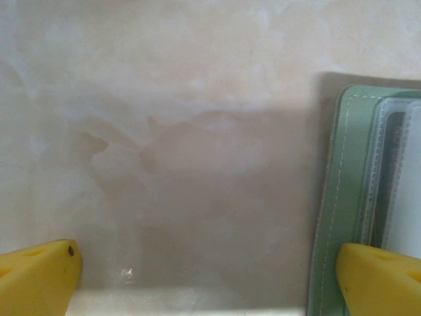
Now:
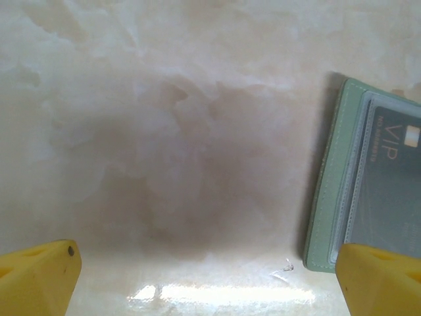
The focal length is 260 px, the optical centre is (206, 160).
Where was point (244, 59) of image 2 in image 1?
[185, 76]
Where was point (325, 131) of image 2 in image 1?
[326, 167]
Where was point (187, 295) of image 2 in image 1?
out of view
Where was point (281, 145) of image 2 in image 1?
[254, 197]
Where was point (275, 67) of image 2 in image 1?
[237, 80]
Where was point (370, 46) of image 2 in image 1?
[399, 15]
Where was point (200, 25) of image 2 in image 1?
[112, 35]
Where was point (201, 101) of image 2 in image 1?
[128, 150]
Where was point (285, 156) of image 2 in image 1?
[263, 212]
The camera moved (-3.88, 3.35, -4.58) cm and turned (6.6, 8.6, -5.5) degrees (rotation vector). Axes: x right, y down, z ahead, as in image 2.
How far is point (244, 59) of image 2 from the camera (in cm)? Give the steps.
Same point in image 1: (185, 76)
Lens distortion: small
Corrected for the turn = (185, 76) rotated by (-6.6, -8.6, 5.5) degrees = (153, 103)
Disparity in x = 153 - 244 = -91 px
Pixels from centre = 153 - 206 = -53 px
Depth = (focal length * move right - pixels from centre * move ahead) / disparity = (260 * (-3.88) - (-53) * (-4.58)) / (-91) = (-1008.8 - 242.74) / (-91) = -1251.54 / (-91) = 13.8 cm
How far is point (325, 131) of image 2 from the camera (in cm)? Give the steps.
Same point in image 1: (326, 167)
Lens distortion: small
Corrected for the turn = (326, 167) rotated by (-6.6, -8.6, 5.5) degrees = (280, 205)
Disparity in y = 205 - 131 = 74 px
Pixels from centre = 205 - 160 = 45 px
Depth = (focal length * move down - pixels from centre * move ahead) / disparity = (260 * 3.35 - 45 * (-4.58)) / 74 = (871 - (-206.1)) / 74 = 1077.1 / 74 = 14.6 cm
